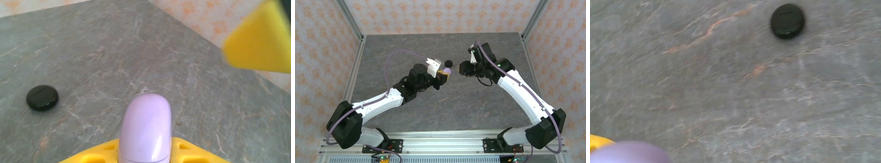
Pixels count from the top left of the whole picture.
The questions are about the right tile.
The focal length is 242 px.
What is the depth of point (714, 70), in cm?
37.9
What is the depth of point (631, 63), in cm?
45.3
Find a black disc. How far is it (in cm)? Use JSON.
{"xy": [788, 21], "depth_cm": 32.3}
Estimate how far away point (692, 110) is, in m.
0.385
